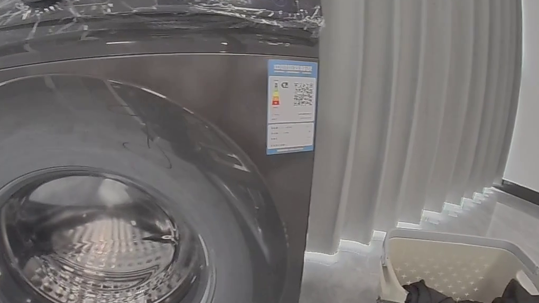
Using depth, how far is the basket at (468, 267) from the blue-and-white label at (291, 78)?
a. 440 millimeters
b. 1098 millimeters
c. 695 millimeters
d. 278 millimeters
c.
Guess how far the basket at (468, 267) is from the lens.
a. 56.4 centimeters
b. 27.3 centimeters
a.
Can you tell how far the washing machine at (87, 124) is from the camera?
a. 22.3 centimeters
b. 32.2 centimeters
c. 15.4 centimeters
a.
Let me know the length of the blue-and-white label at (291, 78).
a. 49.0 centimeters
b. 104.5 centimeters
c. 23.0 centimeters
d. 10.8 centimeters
d.
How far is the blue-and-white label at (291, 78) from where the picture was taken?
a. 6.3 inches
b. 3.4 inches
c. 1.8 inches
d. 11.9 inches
d.
